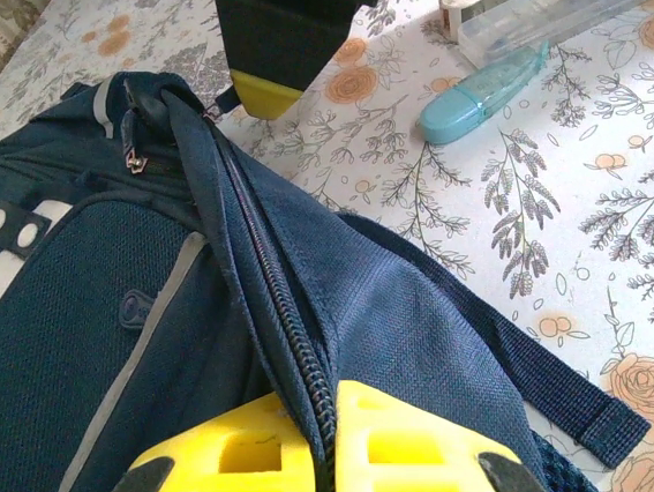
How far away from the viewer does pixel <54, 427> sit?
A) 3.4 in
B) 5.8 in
B

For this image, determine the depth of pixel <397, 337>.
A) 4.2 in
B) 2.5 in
A

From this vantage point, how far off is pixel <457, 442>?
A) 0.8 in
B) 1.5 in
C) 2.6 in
C

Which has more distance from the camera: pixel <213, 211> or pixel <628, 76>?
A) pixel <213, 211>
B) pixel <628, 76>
B

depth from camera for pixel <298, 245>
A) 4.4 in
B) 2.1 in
A

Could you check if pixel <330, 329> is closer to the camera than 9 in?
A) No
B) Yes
B

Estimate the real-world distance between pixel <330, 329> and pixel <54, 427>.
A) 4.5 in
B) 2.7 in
A

